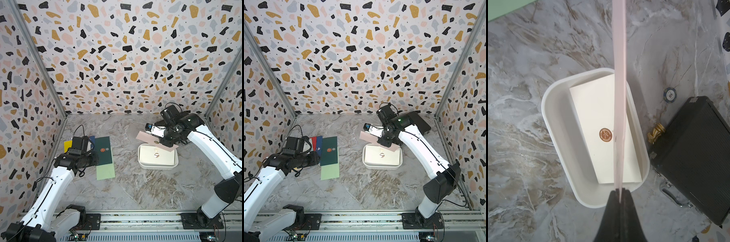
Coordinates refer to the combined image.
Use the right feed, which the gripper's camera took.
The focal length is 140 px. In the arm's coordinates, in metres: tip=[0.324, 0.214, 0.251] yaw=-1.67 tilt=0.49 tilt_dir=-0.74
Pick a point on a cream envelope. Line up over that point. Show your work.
Cream envelope: pixel (597, 109)
Going straight down, the gripper lands at: (592, 137)
Error right in the picture ≈ 0.009 m
Error up in the picture ≈ 0.057 m
Picture right, in the arm's axes = (cos(yaw), sin(yaw)) = (cos(-1.67), sin(-1.67)) = (-0.099, -0.995)
Picture up, in the arm's axes = (-sin(yaw), cos(yaw)) = (0.995, -0.099)
Move = error right * picture right + error up * picture up = 0.009 * (-0.099, -0.995) + 0.057 * (0.995, -0.099) = (0.056, -0.015) m
Goal = tip + move = (0.324, 0.214) + (0.056, -0.015) = (0.380, 0.199) m
Length of the move = sqrt(0.056^2 + (-0.015)^2) = 0.058 m
Lined up already (within 0.02 m)? 0.058 >= 0.02, so no
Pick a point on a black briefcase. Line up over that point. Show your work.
Black briefcase: pixel (702, 157)
Going straight down, the gripper lands at: (592, 137)
Error right in the picture ≈ 0.266 m
Error up in the picture ≈ -0.051 m
Picture right, in the arm's axes = (cos(yaw), sin(yaw)) = (cos(-1.67), sin(-1.67)) = (-0.099, -0.995)
Picture up, in the arm's axes = (-sin(yaw), cos(yaw)) = (0.995, -0.099)
Move = error right * picture right + error up * picture up = 0.266 * (-0.099, -0.995) + (-0.051) * (0.995, -0.099) = (-0.077, -0.260) m
Goal = tip + move = (0.324, 0.214) + (-0.077, -0.260) = (0.247, -0.046) m
Length of the move = sqrt((-0.077)^2 + (-0.260)^2) = 0.271 m
Lined up already (within 0.02 m)? 0.271 >= 0.02, so no
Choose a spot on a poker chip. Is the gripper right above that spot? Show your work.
Poker chip: pixel (670, 95)
Going straight down, the gripper lands at: (592, 137)
Error right in the picture ≈ 0.208 m
Error up in the picture ≈ 0.094 m
Picture right, in the arm's axes = (cos(yaw), sin(yaw)) = (cos(-1.67), sin(-1.67)) = (-0.099, -0.995)
Picture up, in the arm's axes = (-sin(yaw), cos(yaw)) = (0.995, -0.099)
Move = error right * picture right + error up * picture up = 0.208 * (-0.099, -0.995) + 0.094 * (0.995, -0.099) = (0.073, -0.216) m
Goal = tip + move = (0.324, 0.214) + (0.073, -0.216) = (0.397, -0.002) m
Length of the move = sqrt(0.073^2 + (-0.216)^2) = 0.228 m
Lined up (within 0.02 m)? 0.228 >= 0.02, so no
